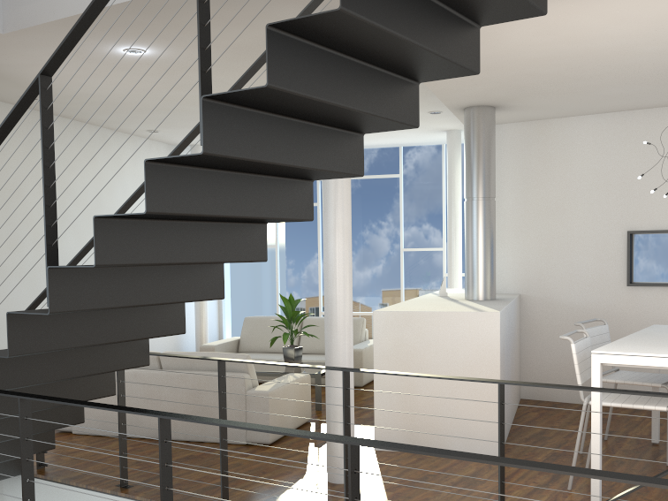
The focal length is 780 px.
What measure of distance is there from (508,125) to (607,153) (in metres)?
0.82

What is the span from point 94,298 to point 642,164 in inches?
169

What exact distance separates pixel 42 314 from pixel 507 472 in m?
2.58

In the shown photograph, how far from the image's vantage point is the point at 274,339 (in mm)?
6381

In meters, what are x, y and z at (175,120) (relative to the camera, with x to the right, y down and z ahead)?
(-1.43, -1.17, 7.17)

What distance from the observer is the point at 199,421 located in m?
2.28

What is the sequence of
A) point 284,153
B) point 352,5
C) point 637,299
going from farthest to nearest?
point 637,299, point 284,153, point 352,5

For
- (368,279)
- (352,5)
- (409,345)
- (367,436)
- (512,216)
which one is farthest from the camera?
(368,279)

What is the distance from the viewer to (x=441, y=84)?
479 centimetres

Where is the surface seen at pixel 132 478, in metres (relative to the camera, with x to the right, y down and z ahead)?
(-1.08, 1.22, 4.16)

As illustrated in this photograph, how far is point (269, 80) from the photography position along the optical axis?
7.27ft

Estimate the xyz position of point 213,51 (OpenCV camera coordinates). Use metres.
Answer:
(-0.72, -1.18, 4.77)

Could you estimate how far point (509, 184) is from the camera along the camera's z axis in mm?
6269

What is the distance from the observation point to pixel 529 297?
20.3 ft

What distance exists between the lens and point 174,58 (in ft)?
16.2

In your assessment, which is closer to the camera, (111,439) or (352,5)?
(352,5)

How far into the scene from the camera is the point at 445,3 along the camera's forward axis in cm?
258

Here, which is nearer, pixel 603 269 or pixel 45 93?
pixel 45 93

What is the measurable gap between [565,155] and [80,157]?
4208 mm

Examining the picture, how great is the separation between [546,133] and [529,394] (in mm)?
2053

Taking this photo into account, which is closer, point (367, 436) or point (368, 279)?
point (367, 436)

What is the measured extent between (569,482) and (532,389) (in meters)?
2.39

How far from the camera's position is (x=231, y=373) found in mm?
4893
